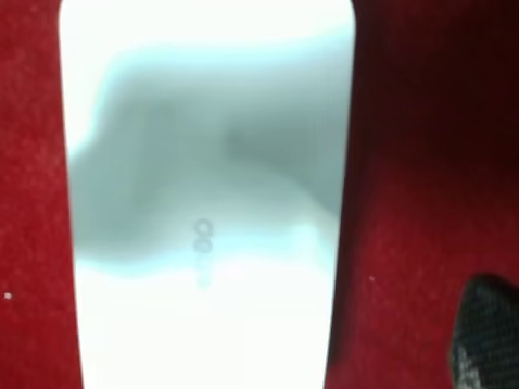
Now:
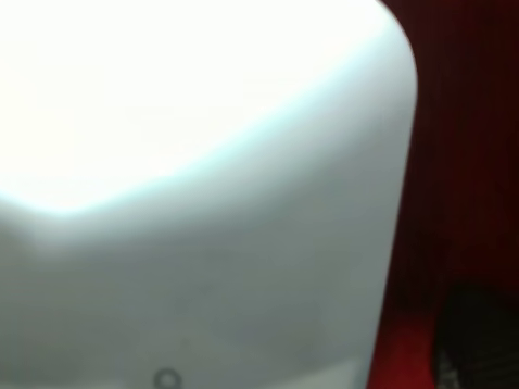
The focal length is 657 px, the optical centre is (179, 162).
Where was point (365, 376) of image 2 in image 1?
[333, 222]
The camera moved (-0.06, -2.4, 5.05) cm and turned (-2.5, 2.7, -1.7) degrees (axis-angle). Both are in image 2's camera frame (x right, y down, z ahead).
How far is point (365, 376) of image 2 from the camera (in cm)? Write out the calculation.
In image 1: (333, 222)
Lens distortion: small
Without the rotation = (333, 222) rotated by (2.5, -2.7, 1.7) degrees = (299, 197)
Parallax in y = 197 − 376 = -179 px
Pixels from centre = 197 − 162 = 35 px
Depth = (focal length × move down − pixels from centre × move ahead) / parallax = (657 × (-2.4) − 35 × 5.05) / (-179) = (-1576.8 − 176.75) / (-179) = -1753.55 / (-179) = 9.8 cm
